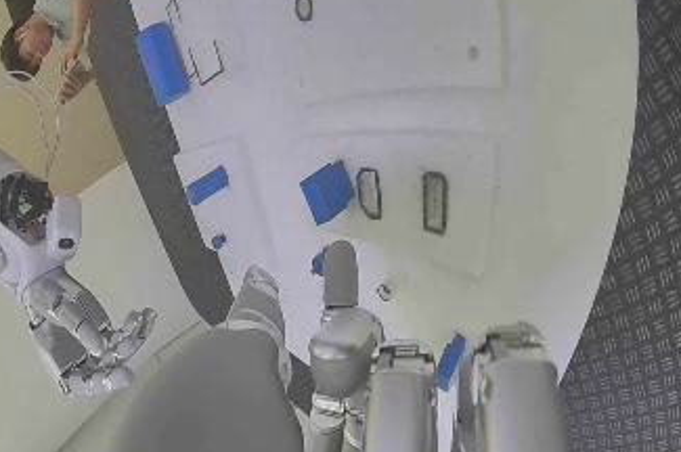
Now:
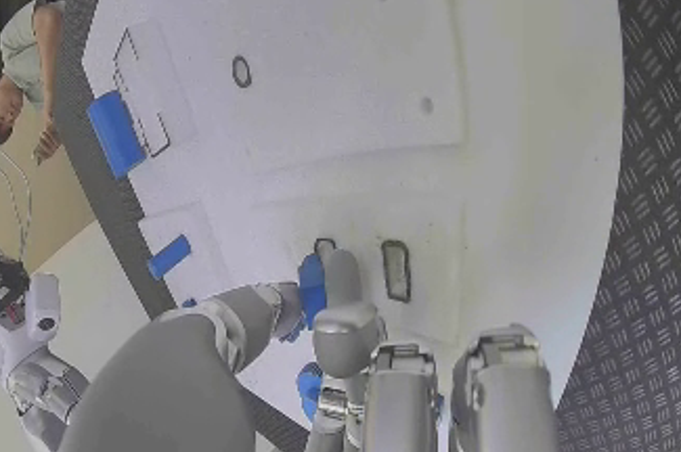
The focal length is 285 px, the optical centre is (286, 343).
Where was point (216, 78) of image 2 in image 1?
[277, 12]
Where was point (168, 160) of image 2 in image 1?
[214, 91]
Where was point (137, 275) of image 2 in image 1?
[162, 213]
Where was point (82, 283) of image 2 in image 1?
[103, 226]
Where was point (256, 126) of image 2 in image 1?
[312, 58]
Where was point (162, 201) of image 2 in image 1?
[201, 135]
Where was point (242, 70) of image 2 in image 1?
[304, 5]
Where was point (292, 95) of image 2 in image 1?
[351, 32]
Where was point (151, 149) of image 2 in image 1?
[201, 77]
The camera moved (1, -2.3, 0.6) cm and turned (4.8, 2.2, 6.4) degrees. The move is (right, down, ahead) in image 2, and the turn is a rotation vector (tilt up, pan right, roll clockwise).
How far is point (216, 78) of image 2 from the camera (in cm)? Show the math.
In image 1: (277, 12)
Lens distortion: too large to triangulate
Depth by eye ≈ 11.5 cm
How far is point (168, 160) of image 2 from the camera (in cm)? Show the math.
In image 1: (214, 91)
Lens distortion: too large to triangulate
Depth by eye ≈ 19.2 cm
